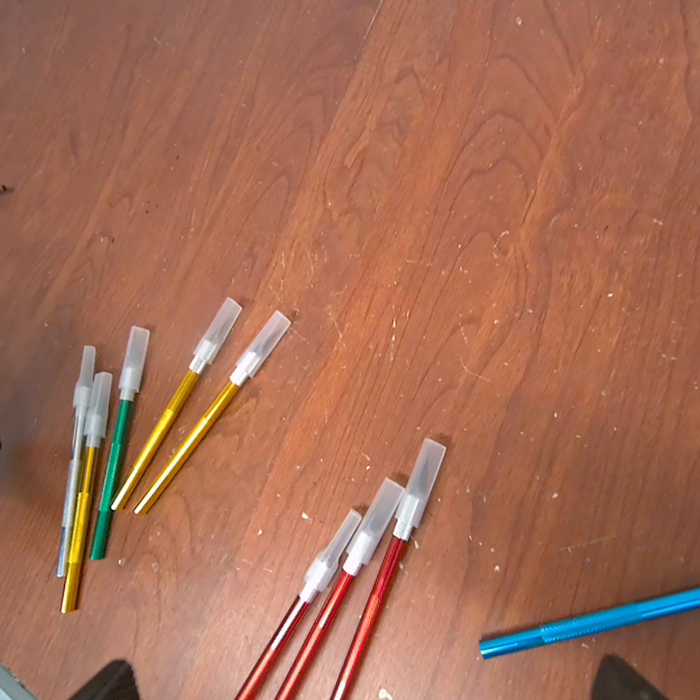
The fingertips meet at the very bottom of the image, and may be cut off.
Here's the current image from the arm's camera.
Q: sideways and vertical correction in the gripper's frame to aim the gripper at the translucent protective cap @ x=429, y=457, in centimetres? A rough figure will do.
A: Shift 3 cm right and 4 cm down.
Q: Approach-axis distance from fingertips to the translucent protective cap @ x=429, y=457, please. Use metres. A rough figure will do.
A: The translucent protective cap @ x=429, y=457 is 0.14 m ahead.
